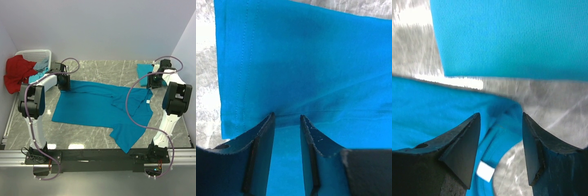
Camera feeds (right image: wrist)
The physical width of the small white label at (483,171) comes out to 2 cm.
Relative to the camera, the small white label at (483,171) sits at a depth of 21 cm.
